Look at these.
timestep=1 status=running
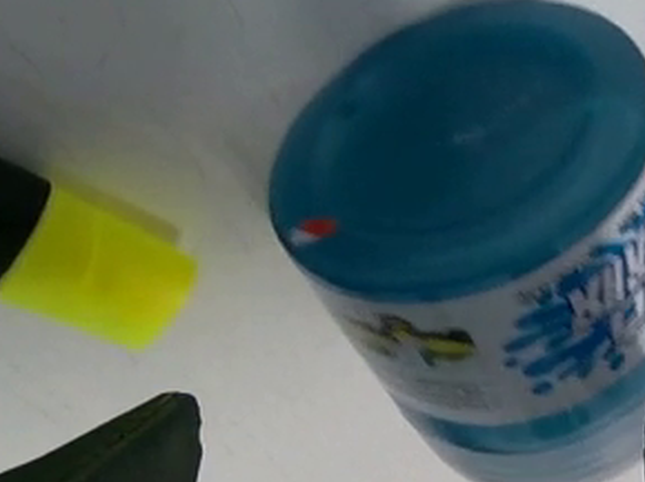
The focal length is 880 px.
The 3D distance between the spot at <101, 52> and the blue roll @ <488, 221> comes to 7.5 cm.
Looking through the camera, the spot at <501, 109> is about 13.9 cm away.
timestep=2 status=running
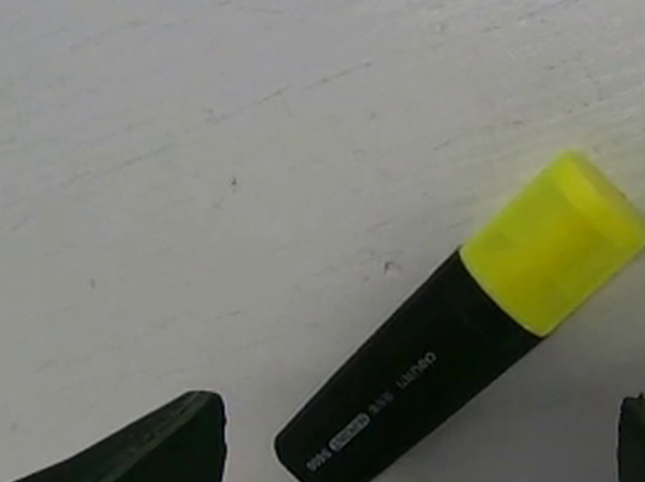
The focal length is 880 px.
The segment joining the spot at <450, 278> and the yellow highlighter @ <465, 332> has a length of 1.2 cm.
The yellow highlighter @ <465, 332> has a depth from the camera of 18.7 cm.
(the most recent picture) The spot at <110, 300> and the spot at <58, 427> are 4.5 cm apart.
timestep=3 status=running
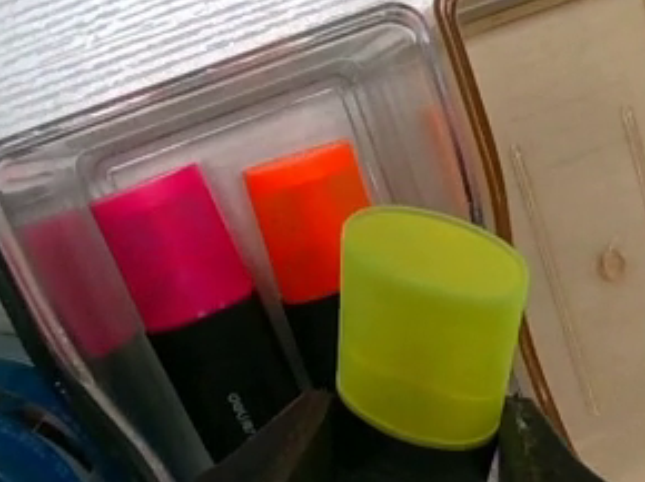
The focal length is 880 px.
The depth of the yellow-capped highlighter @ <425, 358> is 12.4 cm.
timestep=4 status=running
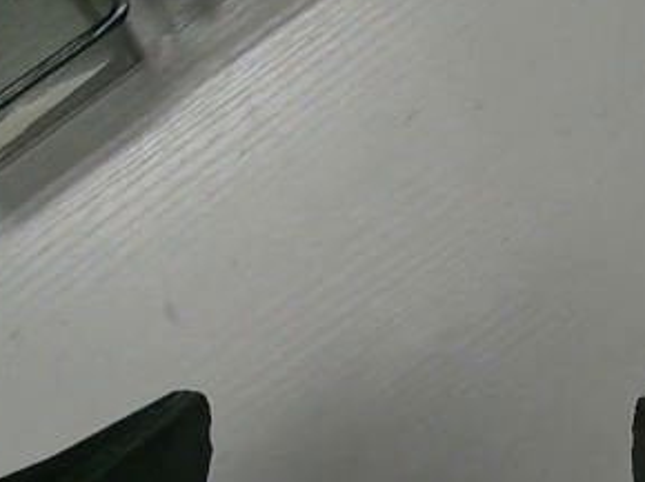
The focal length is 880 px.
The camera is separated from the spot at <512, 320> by 30.3 cm.
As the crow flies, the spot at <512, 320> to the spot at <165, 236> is 12.1 cm.
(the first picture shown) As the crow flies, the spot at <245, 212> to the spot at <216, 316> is 3.1 cm.
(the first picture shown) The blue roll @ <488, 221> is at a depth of 12.7 cm.
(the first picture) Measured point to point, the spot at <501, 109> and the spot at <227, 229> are 7.2 cm apart.
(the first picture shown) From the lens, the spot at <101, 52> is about 15.8 cm away.
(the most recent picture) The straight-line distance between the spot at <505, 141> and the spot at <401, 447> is 11.3 cm.
